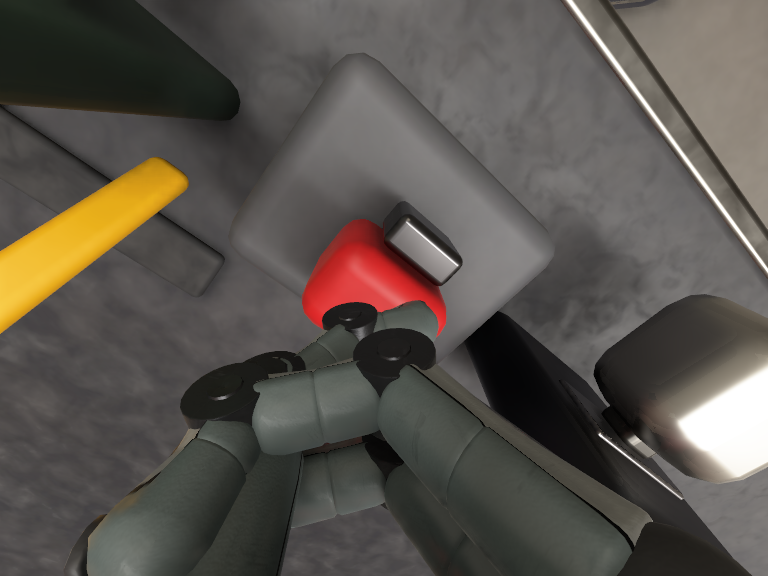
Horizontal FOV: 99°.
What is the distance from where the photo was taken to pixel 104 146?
11.69 inches

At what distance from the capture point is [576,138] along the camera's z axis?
0.981 ft

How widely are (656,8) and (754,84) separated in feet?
1.329

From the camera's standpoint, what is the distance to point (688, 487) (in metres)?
0.514

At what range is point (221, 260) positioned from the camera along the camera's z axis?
1.092 feet

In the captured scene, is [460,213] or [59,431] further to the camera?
[59,431]

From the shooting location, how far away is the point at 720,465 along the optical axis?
0.728ft

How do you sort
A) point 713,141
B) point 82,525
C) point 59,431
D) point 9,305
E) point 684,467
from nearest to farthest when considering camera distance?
1. point 9,305
2. point 684,467
3. point 59,431
4. point 82,525
5. point 713,141

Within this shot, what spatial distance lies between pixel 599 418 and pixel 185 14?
0.459 meters

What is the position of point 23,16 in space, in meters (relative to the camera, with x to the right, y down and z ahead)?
(-0.125, -0.094, 0.114)

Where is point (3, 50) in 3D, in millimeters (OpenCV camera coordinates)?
(-121, -76, 105)

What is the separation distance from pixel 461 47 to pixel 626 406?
1.021 feet

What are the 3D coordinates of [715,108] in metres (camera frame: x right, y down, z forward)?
(1.028, -0.556, 1.019)

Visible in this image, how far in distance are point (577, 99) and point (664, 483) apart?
12.76 inches

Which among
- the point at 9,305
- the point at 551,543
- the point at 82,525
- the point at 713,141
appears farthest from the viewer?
the point at 713,141

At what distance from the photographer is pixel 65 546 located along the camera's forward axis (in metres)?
0.561

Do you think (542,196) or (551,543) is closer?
(551,543)

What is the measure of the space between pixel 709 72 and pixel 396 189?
136.0cm

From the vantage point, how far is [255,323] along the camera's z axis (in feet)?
1.239

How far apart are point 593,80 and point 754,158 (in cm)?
133.9

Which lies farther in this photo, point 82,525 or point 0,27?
point 82,525

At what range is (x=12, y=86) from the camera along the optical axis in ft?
0.369

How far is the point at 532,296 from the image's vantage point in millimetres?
367
